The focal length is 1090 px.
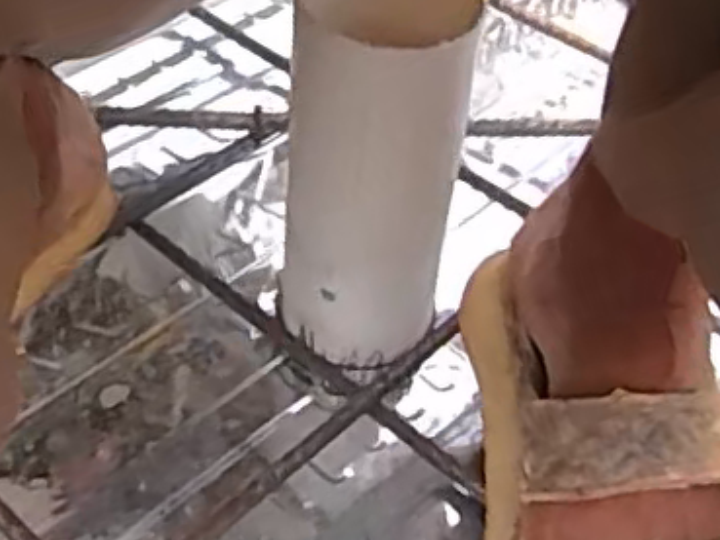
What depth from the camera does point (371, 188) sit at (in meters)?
0.45

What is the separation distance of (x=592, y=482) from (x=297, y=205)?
7.59 inches

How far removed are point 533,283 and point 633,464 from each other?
4.19 inches

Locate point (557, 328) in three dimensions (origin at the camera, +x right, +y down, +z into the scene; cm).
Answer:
(7.3, 2.2, 41.5)

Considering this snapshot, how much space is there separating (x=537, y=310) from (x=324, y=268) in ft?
0.33

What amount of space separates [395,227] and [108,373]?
171 millimetres

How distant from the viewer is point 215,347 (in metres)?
0.55

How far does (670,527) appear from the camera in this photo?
37.1 centimetres

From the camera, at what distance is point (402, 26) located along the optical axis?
412mm

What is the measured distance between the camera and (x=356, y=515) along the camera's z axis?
0.49 meters

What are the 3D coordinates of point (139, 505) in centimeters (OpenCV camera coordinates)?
(-9.8, 10.5, 47.7)

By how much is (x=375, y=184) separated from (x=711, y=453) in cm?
16.5

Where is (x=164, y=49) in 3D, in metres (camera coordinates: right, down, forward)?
(-0.126, -0.141, 0.689)

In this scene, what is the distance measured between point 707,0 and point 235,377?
30.7cm

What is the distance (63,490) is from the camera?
19.02 inches

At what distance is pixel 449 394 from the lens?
0.55 metres

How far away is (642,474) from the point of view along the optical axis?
0.36 meters

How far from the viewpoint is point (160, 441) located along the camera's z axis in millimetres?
508
